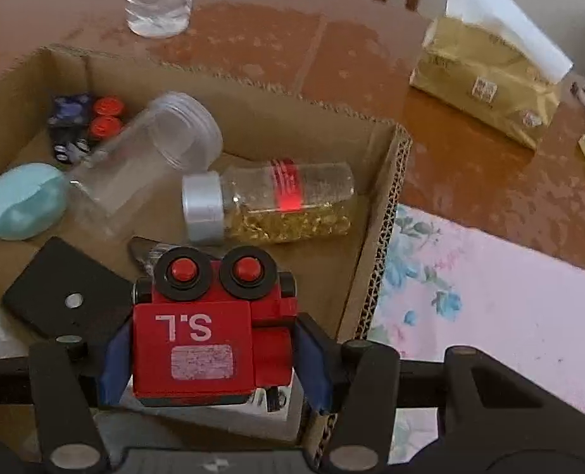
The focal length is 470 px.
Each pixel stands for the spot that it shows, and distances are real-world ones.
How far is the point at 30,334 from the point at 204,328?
0.489 feet

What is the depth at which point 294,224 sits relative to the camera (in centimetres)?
25.6

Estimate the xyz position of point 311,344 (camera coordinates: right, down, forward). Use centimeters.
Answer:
(0.5, 2.6, 11.4)

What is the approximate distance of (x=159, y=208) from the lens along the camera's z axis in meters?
0.281

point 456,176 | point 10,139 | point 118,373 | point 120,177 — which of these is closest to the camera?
point 118,373

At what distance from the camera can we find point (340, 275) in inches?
10.56

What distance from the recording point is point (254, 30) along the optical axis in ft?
1.408

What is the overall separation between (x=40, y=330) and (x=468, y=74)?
0.366 m

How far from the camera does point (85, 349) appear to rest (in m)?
0.096

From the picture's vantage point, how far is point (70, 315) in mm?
217

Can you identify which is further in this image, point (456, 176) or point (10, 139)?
point (456, 176)

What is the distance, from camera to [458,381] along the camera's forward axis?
0.273ft

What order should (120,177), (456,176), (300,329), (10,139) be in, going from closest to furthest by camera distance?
(300,329)
(120,177)
(10,139)
(456,176)

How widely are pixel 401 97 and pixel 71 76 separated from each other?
272mm

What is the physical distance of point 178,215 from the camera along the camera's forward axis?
0.919 feet

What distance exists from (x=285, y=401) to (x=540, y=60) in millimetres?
310

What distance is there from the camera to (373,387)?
80 mm

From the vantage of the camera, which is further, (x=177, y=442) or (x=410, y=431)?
(x=410, y=431)

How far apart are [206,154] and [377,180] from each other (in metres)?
0.107

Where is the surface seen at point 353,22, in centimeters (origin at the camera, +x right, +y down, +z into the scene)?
(7.1, -22.4, 45.9)

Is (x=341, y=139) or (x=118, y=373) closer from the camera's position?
(x=118, y=373)

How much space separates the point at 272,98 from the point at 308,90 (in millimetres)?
125

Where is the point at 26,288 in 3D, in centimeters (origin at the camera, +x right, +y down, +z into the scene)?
(-14.0, 2.9, 22.1)
